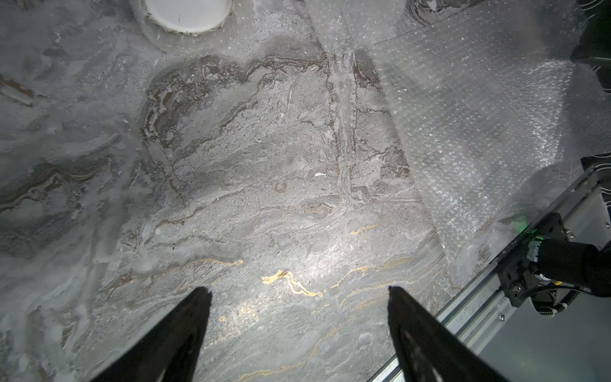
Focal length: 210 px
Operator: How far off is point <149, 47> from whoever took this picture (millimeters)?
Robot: approximately 205 millimeters
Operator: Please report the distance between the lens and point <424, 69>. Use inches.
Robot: approximately 12.7 inches
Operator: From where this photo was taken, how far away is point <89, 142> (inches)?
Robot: approximately 7.4 inches
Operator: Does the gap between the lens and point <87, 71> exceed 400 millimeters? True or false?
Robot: false
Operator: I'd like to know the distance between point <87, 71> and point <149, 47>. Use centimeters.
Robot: approximately 5.5 centimeters
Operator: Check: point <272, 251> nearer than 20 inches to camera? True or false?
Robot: true
